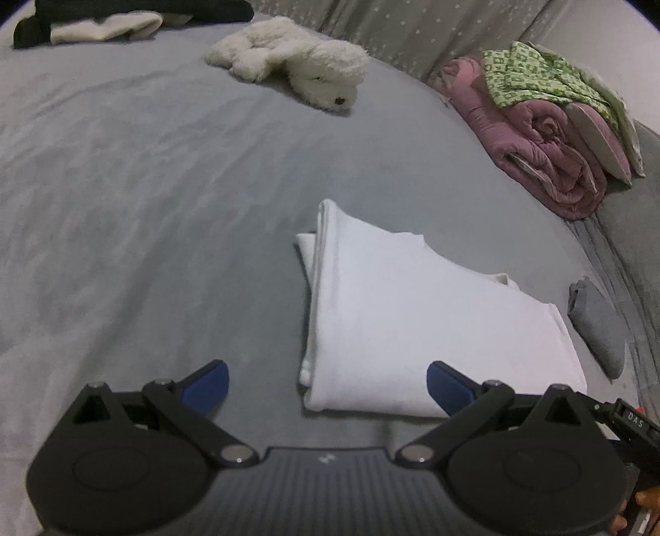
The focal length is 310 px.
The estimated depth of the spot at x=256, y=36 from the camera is 38.3 centimetres.
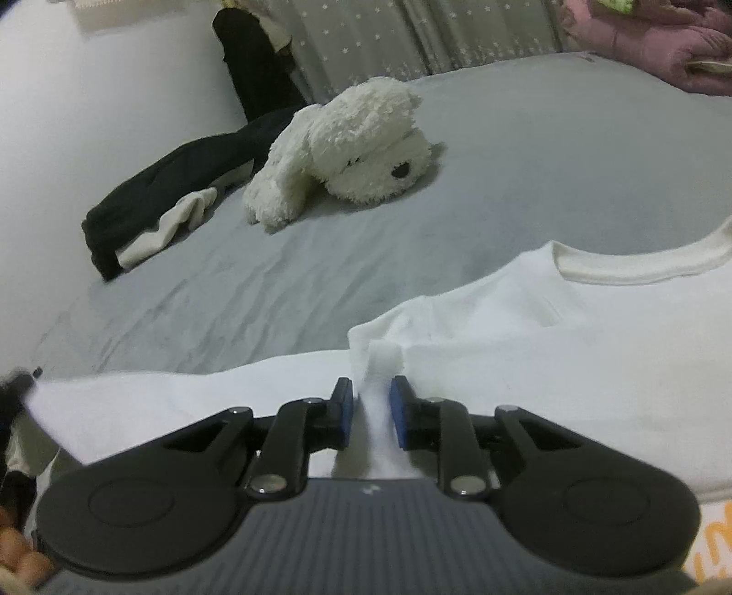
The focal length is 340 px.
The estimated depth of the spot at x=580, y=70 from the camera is 51.7 centimetres.
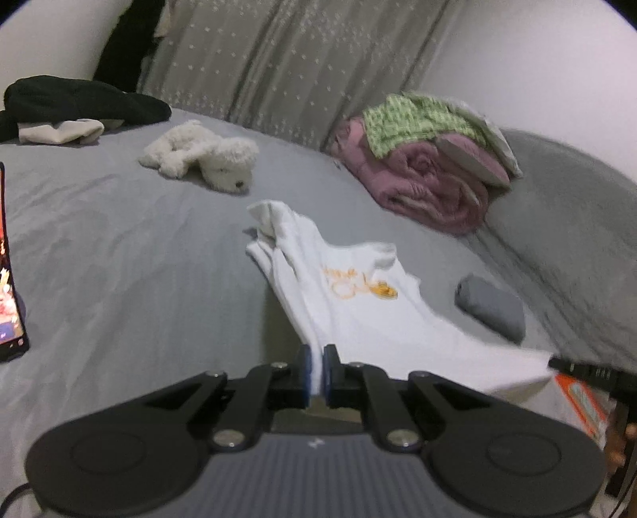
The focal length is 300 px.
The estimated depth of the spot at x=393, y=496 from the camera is 4.2 centimetres.
